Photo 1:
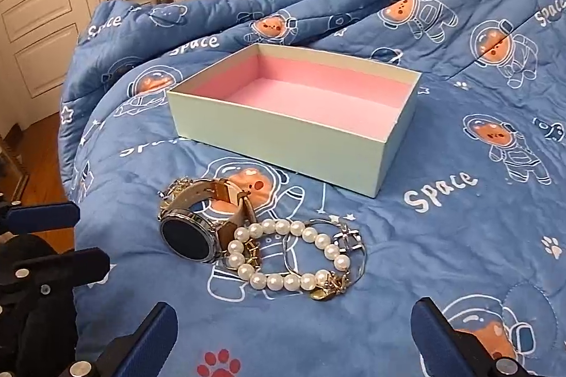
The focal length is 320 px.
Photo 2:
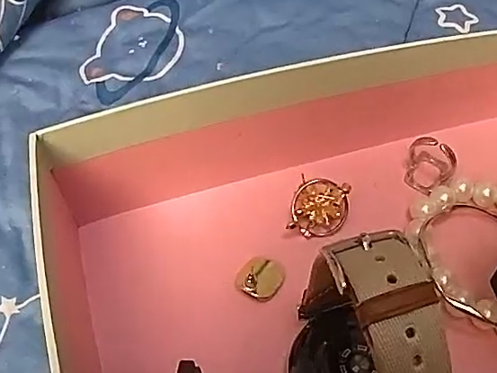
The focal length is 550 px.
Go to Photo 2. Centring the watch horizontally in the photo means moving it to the left.
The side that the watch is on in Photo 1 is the left.
